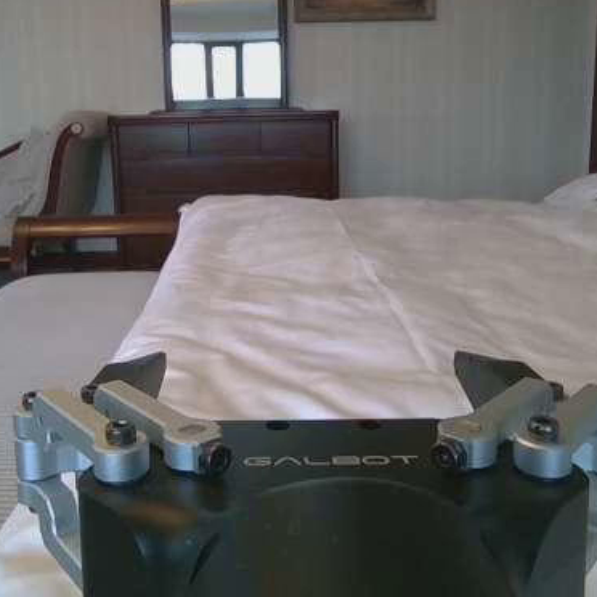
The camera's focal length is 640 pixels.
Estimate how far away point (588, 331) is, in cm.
65.9
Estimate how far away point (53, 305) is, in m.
1.394
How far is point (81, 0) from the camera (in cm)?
349.6
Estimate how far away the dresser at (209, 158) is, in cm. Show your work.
Physical size ≈ 113.3 cm
Opposite edges: (112, 165), (338, 151)
Apparent size = √((338 - 112)² + (165 - 151)²) = 226 px
Depth = focal length × physical size / apparent size = 640 × 113.3 / 226 = 320.8 cm
